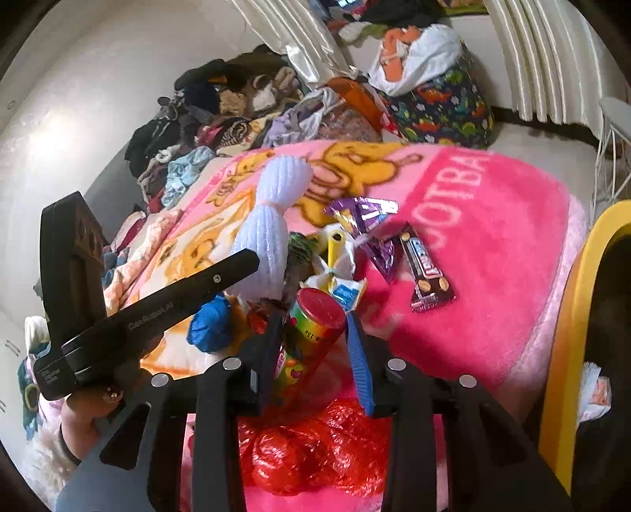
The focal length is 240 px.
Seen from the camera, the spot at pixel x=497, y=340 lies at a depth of 0.122 metres.
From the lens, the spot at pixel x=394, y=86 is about 0.765 metres away.
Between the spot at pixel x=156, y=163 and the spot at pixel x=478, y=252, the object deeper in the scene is the spot at pixel x=156, y=163.
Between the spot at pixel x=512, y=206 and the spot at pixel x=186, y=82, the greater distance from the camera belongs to the spot at pixel x=186, y=82.
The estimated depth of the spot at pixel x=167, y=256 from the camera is 0.545 metres.
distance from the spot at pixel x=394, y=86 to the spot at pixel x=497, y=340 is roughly 1.017 metres
